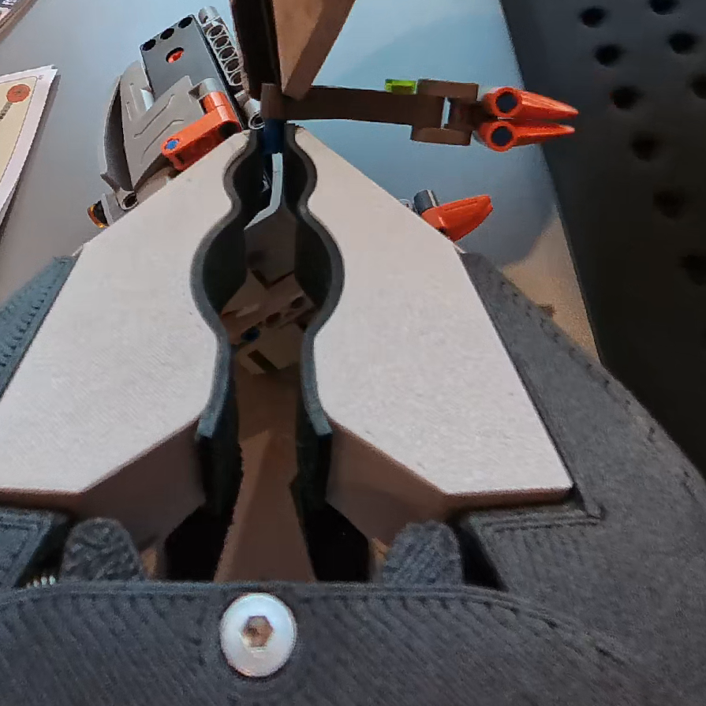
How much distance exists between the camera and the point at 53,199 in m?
0.26

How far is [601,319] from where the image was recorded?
198 millimetres

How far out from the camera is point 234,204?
0.334 feet

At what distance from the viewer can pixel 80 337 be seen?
0.08 metres

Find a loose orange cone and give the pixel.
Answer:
(454, 214)

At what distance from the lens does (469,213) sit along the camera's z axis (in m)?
0.20

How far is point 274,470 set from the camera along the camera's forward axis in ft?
0.67

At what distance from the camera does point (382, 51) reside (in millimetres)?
265

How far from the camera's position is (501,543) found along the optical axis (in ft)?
0.23

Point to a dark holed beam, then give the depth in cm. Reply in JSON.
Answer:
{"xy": [348, 103], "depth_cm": 14.4}

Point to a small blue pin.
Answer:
(274, 128)
